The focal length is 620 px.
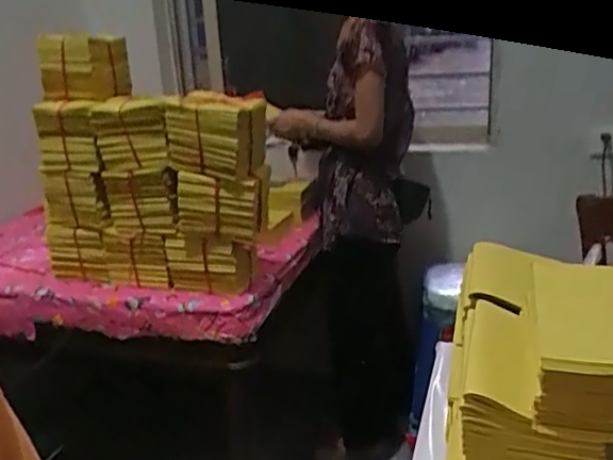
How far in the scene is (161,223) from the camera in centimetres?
133.1

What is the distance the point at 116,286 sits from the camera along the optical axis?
1.42 meters

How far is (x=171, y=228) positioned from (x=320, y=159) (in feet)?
1.72

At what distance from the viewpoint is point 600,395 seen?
49.9 centimetres

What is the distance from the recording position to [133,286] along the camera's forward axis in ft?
4.67

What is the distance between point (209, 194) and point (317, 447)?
1.24 meters

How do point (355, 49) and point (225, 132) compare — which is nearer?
point (225, 132)

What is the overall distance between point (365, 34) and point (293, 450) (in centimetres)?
137.3

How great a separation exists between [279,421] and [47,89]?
51.15 inches

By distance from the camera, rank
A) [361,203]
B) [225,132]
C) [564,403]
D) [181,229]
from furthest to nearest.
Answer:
[361,203], [181,229], [225,132], [564,403]

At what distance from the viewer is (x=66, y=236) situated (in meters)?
1.47

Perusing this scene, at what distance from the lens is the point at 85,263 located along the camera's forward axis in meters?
1.48

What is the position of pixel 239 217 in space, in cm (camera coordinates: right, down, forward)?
(-13.6, -2.5, 127.5)

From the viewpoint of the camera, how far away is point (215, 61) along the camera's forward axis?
2.25 meters

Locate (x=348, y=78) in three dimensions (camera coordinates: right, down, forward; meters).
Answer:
(0.106, -0.381, 1.564)

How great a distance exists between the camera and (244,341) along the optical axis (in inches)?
51.92

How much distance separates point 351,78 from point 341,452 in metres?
1.30

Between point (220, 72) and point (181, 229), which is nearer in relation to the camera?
point (181, 229)

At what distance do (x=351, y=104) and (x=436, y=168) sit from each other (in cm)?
80.0

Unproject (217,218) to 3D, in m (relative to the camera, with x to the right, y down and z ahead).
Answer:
(-0.185, -0.023, 1.294)

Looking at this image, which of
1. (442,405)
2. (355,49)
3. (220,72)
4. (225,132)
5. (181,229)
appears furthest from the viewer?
(220,72)

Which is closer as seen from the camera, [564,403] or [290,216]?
[564,403]

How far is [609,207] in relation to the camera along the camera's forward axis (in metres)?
1.57
